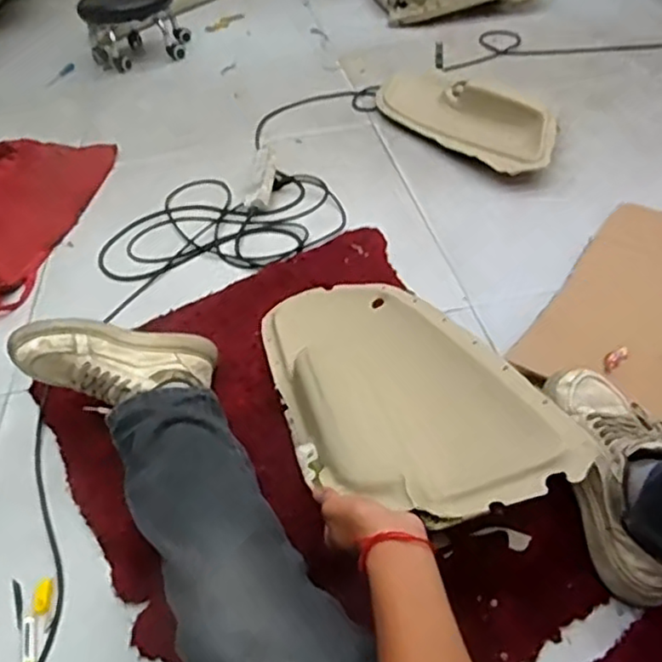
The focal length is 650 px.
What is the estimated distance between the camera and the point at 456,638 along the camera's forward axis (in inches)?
19.48

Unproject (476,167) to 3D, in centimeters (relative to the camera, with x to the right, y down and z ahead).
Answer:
(31.2, -35.0, 138.6)

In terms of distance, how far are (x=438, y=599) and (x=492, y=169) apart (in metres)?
1.046

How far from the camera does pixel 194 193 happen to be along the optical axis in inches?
57.31

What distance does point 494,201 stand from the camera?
50.54 inches

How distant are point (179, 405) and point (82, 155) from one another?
3.400 ft

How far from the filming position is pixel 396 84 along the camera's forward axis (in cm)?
173.7

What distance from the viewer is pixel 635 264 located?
1096 mm

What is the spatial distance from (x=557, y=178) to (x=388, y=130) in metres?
0.439

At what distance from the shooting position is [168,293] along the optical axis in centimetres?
119.8

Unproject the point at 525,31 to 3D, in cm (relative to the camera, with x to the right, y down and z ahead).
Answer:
(58.9, -90.9, 196.4)

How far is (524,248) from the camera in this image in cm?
121.3

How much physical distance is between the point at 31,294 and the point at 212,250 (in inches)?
13.77

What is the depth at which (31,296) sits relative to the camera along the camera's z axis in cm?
122.3

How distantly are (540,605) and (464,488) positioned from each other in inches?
7.03

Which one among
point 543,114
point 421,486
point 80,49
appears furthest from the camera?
point 80,49

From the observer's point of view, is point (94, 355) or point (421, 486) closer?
point (421, 486)

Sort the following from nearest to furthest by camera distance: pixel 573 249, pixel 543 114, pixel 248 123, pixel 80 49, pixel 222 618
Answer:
pixel 222 618
pixel 573 249
pixel 543 114
pixel 248 123
pixel 80 49

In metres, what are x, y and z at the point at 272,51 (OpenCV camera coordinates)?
(-0.191, -0.914, 2.118)

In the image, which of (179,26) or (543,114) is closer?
(543,114)

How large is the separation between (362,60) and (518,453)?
160.4 centimetres

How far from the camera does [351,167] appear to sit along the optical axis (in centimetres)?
149.9
